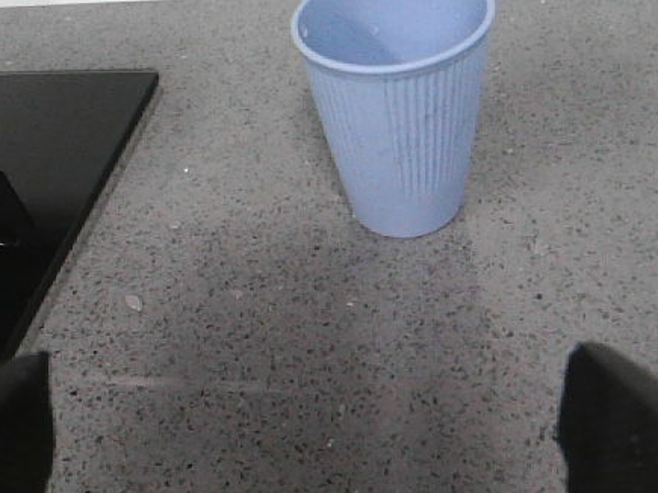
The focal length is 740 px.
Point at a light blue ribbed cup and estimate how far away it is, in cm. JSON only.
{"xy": [389, 37], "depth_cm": 34.3}
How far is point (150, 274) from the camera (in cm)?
36.2
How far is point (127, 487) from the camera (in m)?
0.28
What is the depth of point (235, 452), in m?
0.29
